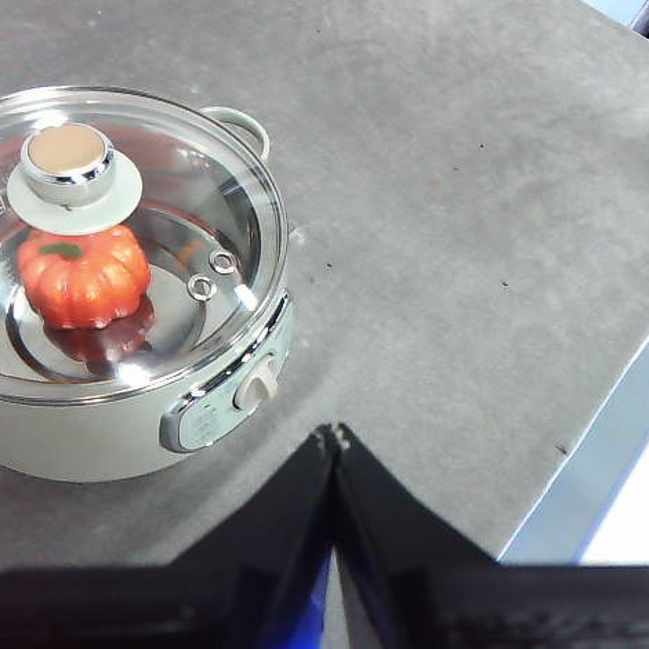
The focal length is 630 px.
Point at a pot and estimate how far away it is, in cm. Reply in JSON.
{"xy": [65, 406], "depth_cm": 32.2}
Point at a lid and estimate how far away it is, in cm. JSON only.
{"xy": [105, 155], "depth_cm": 34.2}
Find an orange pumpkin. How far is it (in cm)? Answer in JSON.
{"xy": [87, 279], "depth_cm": 38.7}
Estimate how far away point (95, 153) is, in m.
0.34
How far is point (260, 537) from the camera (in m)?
0.09
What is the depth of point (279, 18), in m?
0.76
